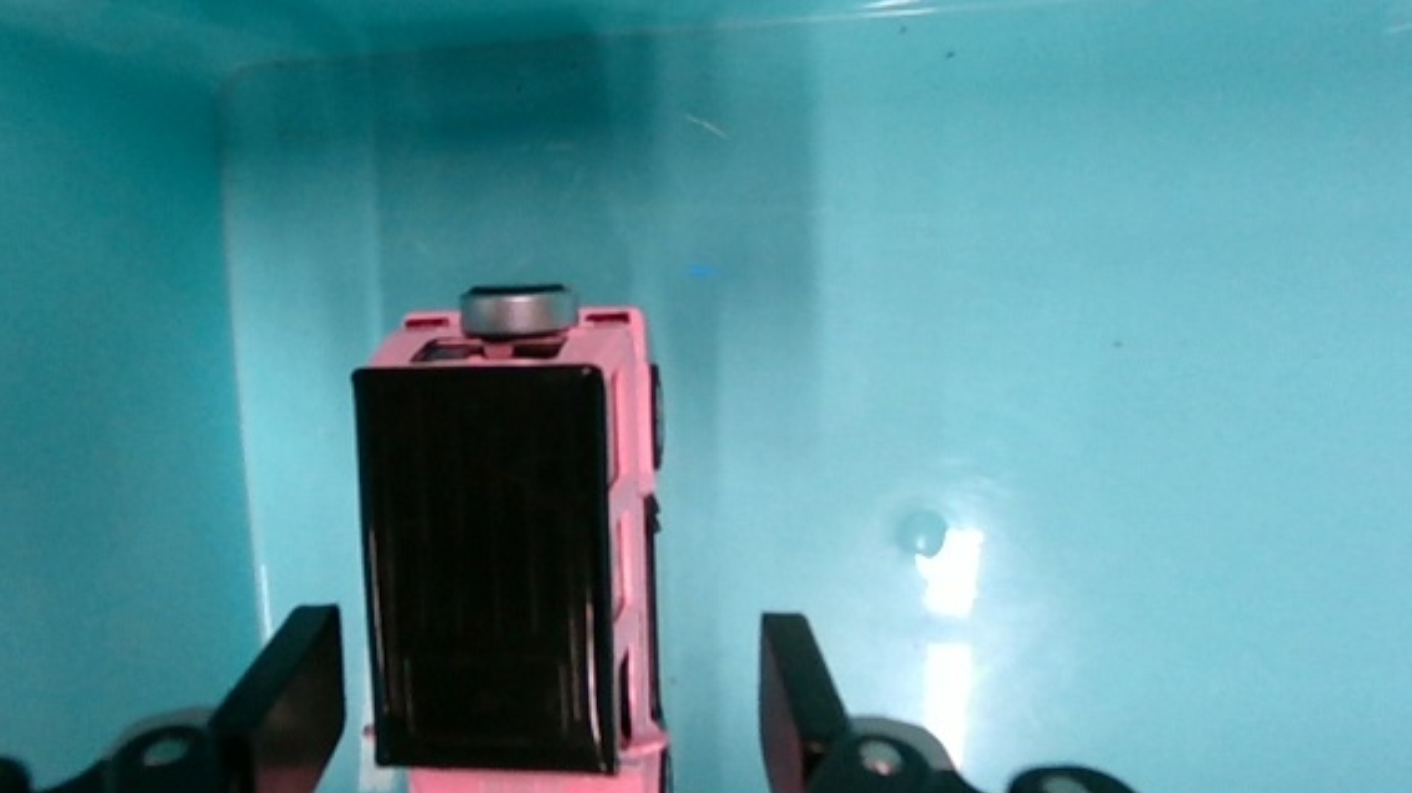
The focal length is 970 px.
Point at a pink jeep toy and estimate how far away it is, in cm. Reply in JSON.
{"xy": [510, 410], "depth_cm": 15.0}
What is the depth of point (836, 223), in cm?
20.1
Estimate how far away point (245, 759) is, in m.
0.117
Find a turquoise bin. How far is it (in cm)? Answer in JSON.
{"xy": [939, 51], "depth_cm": 19.6}
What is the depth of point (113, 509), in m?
0.179
